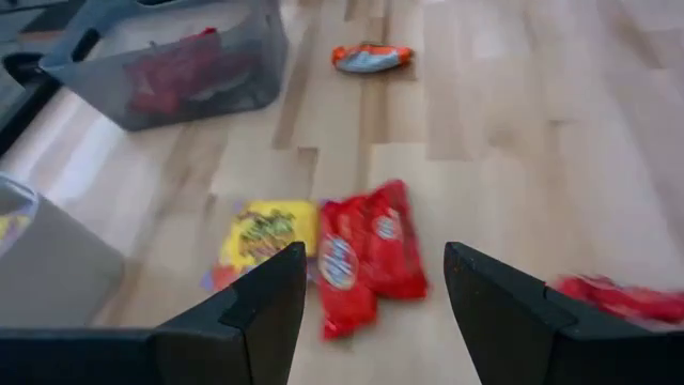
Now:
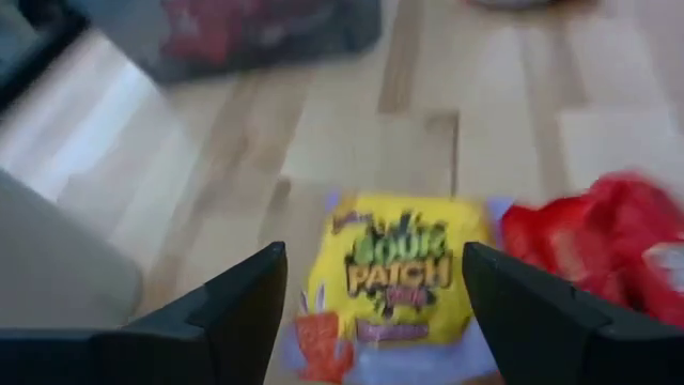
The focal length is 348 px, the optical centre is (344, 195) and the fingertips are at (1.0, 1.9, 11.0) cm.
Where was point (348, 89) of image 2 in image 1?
[255, 133]
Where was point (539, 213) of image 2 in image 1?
[341, 205]
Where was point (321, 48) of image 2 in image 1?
[238, 105]
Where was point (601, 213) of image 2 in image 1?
[369, 204]
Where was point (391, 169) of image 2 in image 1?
[276, 184]
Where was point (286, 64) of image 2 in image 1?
[216, 115]
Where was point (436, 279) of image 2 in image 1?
[284, 243]
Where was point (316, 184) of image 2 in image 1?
[231, 196]
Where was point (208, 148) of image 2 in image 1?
[165, 175]
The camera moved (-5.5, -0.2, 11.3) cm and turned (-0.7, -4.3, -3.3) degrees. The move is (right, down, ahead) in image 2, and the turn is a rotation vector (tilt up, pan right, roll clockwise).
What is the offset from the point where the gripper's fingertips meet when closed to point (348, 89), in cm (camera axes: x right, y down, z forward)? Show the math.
In image 1: (255, 133)
Lens distortion: small
Corrected for the turn = (255, 133) rotated by (0.7, 4.3, 3.3) degrees = (286, 125)
Parallax in x = 286 − 348 = -62 px
Pixels from centre = 286 − 344 = -58 px
Depth = (focal length × move right − pixels from centre × move ahead) / parallax = (348 × (-5.5) − (-58) × 11.3) / (-62) = (-1914 − (-655.4)) / (-62) = -1258.6 / (-62) = 20.3 cm
Right of the camera = (x − centre x) × depth / focal length = (348 − 344) × 20.3 / 348 = 0.2 cm
Down from the camera = (y − centre y) × depth / focal length = (89 − 195) × 20.3 / 348 = -6.2 cm
From the fingertips = (right, down, depth) − fingertips = (0.2, -6.2, 20.3) − (1.0, 1.9, 11.0) = (-0.8, -8.1, 9.3) cm
Between the fingers? no
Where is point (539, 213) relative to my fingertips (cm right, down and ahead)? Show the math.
In image 1: (341, 205)
Lens distortion: small
Corrected for the turn = (341, 205) rotated by (0.7, 4.3, 3.3) degrees = (367, 201)
Parallax in x = 367 − 539 = -172 px
Pixels from centre = 367 − 344 = 23 px
Depth = (focal length × move right − pixels from centre × move ahead) / parallax = (348 × (-5.5) − 23 × 11.3) / (-172) = (-1914 − 259.9) / (-172) = -2173.9 / (-172) = 12.6 cm
Right of the camera = (x − centre x) × depth / focal length = (539 − 344) × 12.6 / 348 = 7.1 cm
Down from the camera = (y − centre y) × depth / focal length = (213 − 195) × 12.6 / 348 = 0.7 cm
From the fingertips = (right, down, depth) − fingertips = (7.1, 0.7, 12.6) − (1.0, 1.9, 11.0) = (6.1, -1.2, 1.6) cm
Between the fingers? no
